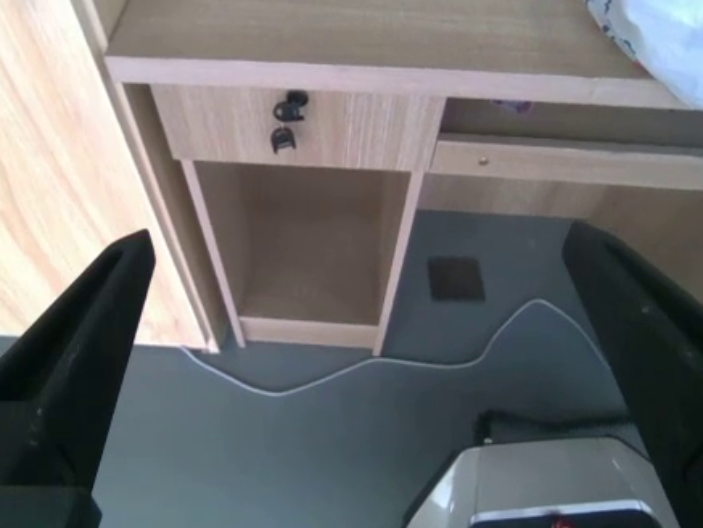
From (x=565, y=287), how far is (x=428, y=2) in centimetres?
82.5

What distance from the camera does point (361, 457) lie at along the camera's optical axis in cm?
95.8

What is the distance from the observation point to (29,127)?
0.524 meters

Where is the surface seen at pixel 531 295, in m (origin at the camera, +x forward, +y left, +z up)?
(1.166, -0.378, -0.068)

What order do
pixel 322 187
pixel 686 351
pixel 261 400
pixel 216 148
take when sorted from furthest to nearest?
pixel 322 187, pixel 261 400, pixel 216 148, pixel 686 351

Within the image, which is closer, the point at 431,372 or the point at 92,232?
the point at 92,232

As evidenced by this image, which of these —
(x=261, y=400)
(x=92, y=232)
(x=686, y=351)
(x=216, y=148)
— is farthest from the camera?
(x=261, y=400)

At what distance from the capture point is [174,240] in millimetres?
702

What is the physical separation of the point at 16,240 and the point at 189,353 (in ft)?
1.402

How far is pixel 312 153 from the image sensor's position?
1.865 ft

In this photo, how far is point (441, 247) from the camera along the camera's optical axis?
3.988 ft

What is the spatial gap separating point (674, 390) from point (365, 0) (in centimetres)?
50.6

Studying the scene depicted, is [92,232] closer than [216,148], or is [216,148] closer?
[216,148]

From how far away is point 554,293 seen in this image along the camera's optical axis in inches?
46.14

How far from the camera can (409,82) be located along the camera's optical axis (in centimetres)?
47.6

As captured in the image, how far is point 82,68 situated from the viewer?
0.466 meters

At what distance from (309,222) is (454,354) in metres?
0.392

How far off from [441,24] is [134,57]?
283 mm

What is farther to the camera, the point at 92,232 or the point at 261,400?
the point at 261,400

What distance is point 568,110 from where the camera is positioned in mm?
602

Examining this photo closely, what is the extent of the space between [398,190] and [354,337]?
359 mm

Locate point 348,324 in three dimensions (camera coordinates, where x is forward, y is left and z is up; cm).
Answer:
(96.1, 1.0, -11.0)

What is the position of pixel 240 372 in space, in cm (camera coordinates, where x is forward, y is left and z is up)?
(102.7, 22.2, -21.5)
